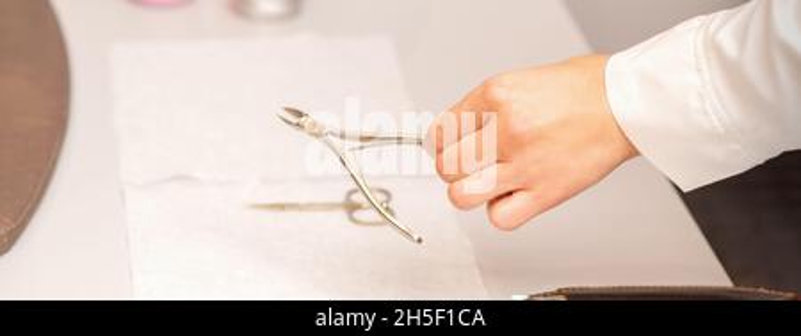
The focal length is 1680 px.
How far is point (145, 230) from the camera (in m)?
0.92
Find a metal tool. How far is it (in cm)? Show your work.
Position in the image: (347, 162)
Endpoints: (285, 107), (420, 237)
Size in pixels = √((420 − 285)² + (237 − 107)²) = 187 px
Real size ≈ 10.5 cm
Distance from the camera = focal length × real size ÷ size in pixels = 1680 × 10.5 ÷ 187 = 94.3 cm
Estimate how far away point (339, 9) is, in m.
1.17
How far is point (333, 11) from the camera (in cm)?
117.2
